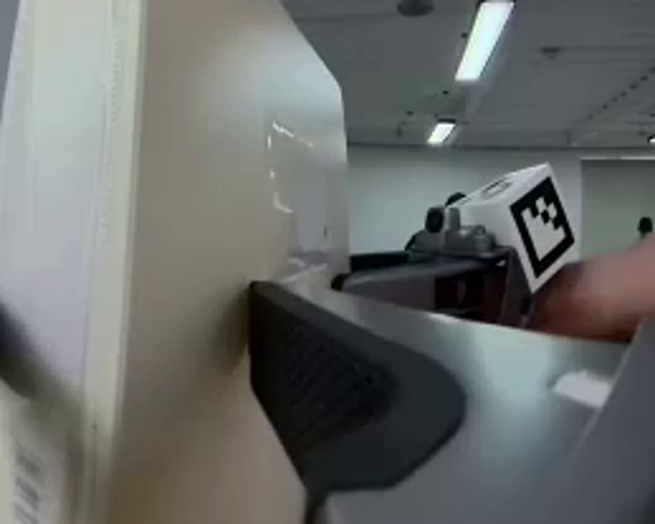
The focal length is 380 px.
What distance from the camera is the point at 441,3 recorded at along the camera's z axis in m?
2.54

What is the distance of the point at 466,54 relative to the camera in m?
2.69

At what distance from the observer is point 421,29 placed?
2.94m

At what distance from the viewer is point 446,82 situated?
13.697 ft

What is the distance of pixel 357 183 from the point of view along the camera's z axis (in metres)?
6.79

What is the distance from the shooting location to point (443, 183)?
21.843 feet

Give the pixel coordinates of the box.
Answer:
[142,299]
